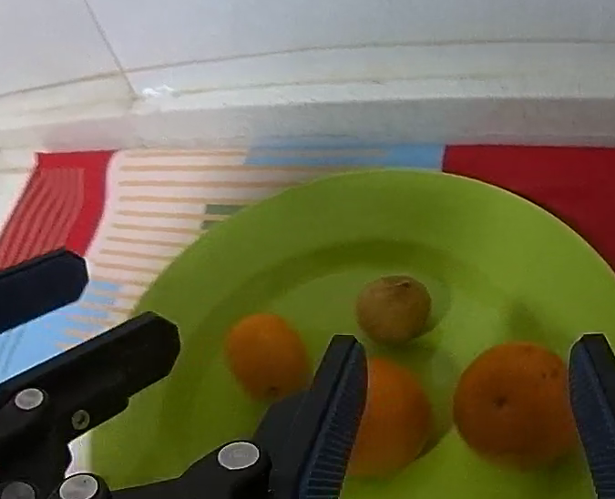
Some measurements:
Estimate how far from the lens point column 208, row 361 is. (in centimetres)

23.7

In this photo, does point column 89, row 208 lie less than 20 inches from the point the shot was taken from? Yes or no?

Yes.

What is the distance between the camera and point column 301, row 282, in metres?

0.245

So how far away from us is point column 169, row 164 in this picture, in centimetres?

31.8

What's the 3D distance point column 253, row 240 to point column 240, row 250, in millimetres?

7

